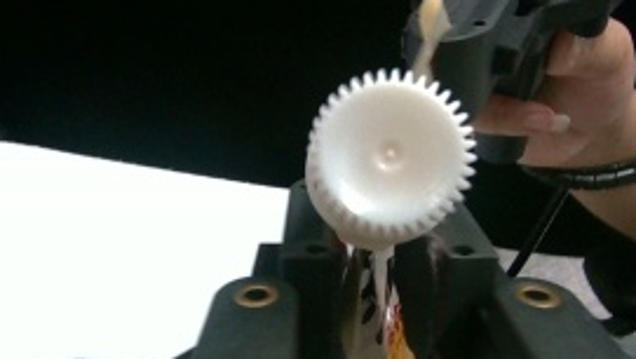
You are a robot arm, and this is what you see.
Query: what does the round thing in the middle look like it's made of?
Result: white plastic
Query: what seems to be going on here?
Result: gripping a white toothed part
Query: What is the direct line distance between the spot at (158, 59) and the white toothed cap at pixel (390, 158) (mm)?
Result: 1238 mm
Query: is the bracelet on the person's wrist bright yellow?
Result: no, it's black
